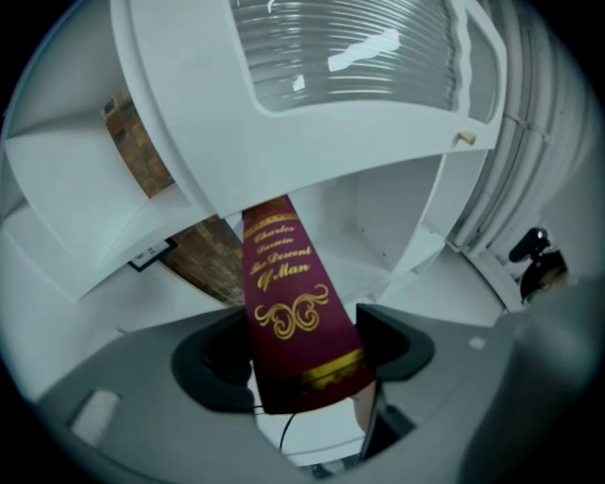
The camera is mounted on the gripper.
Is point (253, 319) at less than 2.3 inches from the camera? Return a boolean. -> false
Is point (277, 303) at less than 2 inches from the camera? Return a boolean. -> false
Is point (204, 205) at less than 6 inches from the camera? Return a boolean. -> true
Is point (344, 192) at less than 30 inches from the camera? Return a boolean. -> true
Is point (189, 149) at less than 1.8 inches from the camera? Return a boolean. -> false
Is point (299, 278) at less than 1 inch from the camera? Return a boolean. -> false
